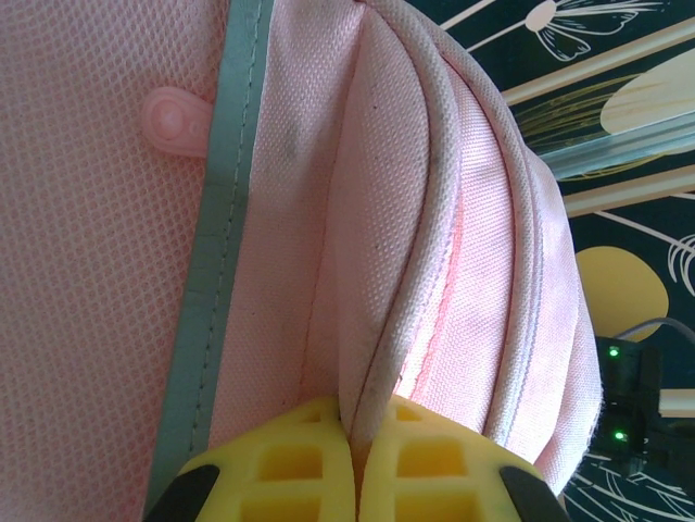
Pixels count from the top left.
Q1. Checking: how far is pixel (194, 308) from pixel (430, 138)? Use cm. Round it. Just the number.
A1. 6

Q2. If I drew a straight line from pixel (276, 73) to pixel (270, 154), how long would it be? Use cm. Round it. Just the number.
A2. 2

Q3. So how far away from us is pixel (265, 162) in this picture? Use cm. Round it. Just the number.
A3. 10

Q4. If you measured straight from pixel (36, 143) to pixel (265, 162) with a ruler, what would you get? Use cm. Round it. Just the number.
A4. 5

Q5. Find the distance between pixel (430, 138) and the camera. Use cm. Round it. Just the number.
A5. 9

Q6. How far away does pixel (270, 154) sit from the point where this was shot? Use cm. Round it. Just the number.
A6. 10

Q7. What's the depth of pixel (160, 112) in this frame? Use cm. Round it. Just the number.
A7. 9

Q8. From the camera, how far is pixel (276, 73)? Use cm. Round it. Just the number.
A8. 10

